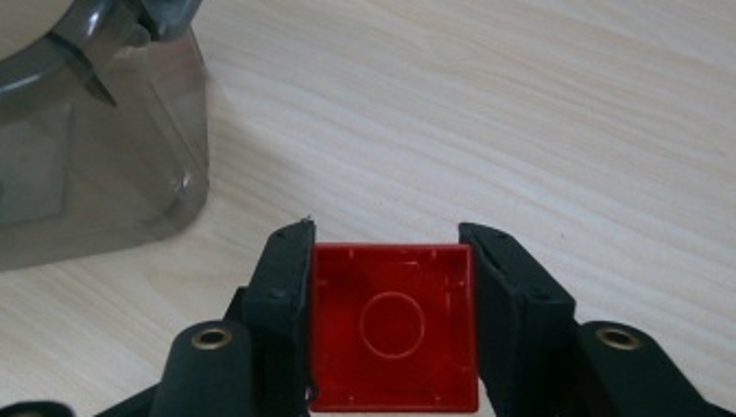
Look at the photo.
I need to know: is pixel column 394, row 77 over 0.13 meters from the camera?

yes

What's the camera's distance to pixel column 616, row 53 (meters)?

around 0.269 meters

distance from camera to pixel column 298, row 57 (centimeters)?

around 27.4 centimeters

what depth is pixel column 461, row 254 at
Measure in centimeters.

around 9.2 centimeters

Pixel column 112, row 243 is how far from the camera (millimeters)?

around 215 millimeters

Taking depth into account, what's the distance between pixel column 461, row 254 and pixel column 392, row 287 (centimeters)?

around 1.5 centimeters

